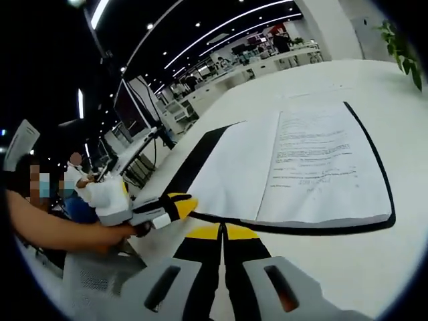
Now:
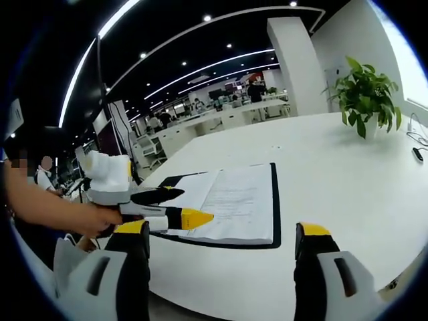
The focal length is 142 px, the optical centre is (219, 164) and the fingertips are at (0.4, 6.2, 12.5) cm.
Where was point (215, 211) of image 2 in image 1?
[297, 170]
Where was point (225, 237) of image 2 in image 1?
[329, 217]
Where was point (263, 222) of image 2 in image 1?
[377, 184]
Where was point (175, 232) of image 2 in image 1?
[234, 213]
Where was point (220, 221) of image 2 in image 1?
[311, 188]
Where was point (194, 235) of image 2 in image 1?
[270, 216]
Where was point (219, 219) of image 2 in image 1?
[307, 183]
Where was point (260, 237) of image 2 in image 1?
[381, 213]
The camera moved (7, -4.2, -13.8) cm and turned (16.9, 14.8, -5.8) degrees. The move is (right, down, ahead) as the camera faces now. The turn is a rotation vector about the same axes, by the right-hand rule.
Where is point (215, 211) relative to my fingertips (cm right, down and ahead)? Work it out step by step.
Same point in image 1: (297, 170)
Lens distortion: too large to triangulate
Depth by eye ≈ 33.3 cm
Right of the camera ≈ -1.0 cm
Down from the camera ≈ 11.6 cm
From the fingertips = (right, down, depth) − fingertips = (-1.0, 11.6, 33.3) − (0.4, 6.2, 12.5) = (-1.4, 5.4, 20.8) cm
Would closing now pinch that exact spot? no
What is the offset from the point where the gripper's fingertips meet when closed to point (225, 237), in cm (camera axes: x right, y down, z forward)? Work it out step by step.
Same point in image 1: (329, 217)
Lens distortion: too large to triangulate
Depth by eye ≈ 25.0 cm
Right of the camera ≈ 1.2 cm
Down from the camera ≈ 14.2 cm
From the fingertips = (right, down, depth) − fingertips = (1.2, 14.2, 25.0) − (0.4, 6.2, 12.5) = (0.8, 8.0, 12.5) cm
Would closing now pinch that exact spot? no
